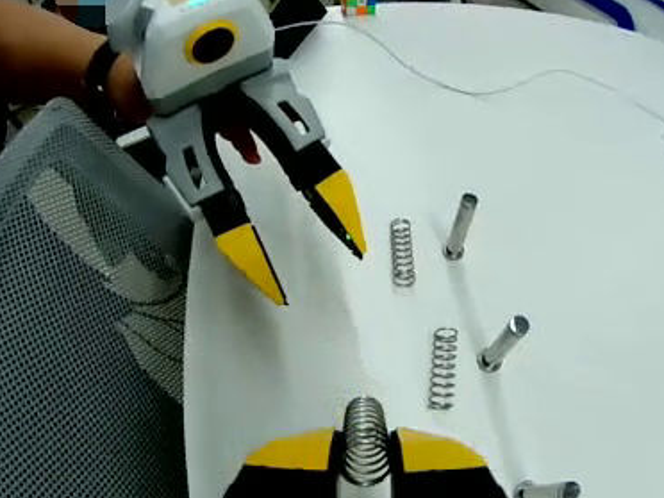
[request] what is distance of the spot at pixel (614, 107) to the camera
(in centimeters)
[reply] 39.2 centimetres
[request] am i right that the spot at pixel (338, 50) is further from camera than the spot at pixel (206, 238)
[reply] Yes
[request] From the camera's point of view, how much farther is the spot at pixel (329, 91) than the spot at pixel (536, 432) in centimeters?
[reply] 23.4 centimetres
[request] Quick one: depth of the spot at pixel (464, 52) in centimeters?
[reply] 47.8 centimetres
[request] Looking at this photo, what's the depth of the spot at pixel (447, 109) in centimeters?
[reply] 38.6 centimetres
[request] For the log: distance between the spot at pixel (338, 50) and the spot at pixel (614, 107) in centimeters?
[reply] 41.2 centimetres
